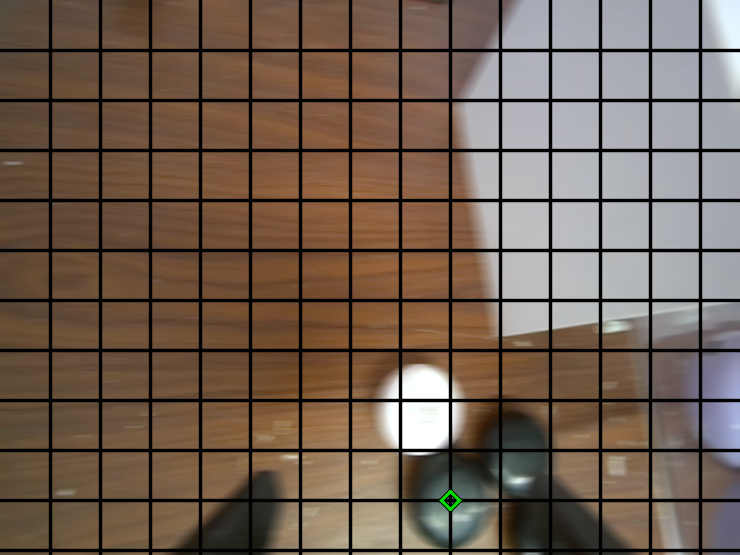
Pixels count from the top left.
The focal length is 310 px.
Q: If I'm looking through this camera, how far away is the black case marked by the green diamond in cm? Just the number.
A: 17.3
